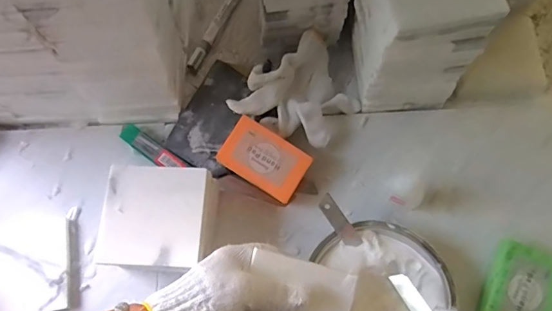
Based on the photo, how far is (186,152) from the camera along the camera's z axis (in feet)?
1.744

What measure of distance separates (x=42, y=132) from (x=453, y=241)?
51.8 cm

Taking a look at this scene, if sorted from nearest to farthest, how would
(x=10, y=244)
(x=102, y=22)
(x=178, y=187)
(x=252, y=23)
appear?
(x=102, y=22)
(x=178, y=187)
(x=10, y=244)
(x=252, y=23)

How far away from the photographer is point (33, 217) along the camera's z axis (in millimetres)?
516

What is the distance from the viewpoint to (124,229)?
0.434 m

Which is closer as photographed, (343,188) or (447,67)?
(447,67)

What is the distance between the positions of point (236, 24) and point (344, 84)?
6.89 inches

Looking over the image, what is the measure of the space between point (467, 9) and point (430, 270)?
25.4 centimetres

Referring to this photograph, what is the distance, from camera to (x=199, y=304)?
340mm

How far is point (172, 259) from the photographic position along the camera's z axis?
0.426m

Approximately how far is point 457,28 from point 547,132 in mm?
230

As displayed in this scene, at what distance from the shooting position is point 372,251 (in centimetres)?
45.6

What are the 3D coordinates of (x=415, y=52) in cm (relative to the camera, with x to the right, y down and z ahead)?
(13.3, -9.9, 42.4)

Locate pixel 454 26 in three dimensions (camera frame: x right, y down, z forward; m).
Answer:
(0.160, -0.116, 0.396)

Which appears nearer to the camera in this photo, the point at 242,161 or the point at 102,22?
the point at 102,22

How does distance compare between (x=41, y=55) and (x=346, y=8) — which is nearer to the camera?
(x=41, y=55)

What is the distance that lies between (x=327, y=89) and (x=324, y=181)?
121 millimetres

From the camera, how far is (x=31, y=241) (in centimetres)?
50.0

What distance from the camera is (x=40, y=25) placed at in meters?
0.403

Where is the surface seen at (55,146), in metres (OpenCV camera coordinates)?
(-0.275, -0.011, 0.552)

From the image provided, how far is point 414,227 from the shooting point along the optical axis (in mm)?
501

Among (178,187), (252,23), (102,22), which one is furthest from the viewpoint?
(252,23)

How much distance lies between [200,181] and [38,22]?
0.206 meters
